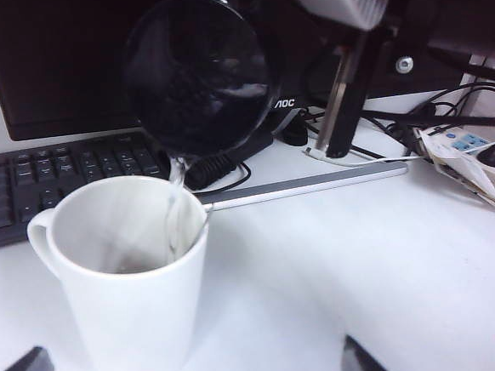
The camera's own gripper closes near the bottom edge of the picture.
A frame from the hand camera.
Along the gripper's pointing direction, how far is the fingertip plane from the white cup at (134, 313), in centimetres?
Answer: Around 8.0 centimetres
Please report the left/right offset of the white cup from the gripper. Answer in centimetres.
Answer: Left by 4.0 centimetres
